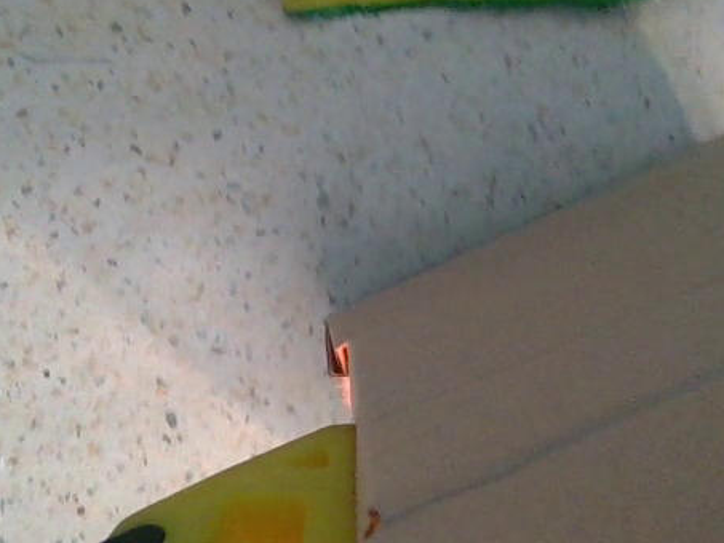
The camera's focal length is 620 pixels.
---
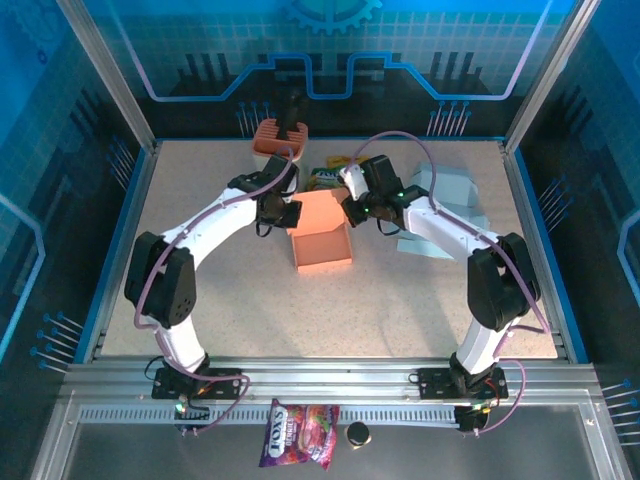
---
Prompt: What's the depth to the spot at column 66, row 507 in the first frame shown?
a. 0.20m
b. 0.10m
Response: a.

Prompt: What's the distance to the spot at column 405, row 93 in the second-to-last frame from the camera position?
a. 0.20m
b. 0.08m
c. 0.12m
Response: a.

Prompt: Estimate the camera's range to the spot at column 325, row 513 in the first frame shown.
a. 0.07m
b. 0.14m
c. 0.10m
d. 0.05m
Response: a.

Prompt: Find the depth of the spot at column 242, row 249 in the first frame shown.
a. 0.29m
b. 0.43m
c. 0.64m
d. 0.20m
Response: d.

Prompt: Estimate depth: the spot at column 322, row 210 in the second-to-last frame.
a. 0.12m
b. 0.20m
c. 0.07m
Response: b.

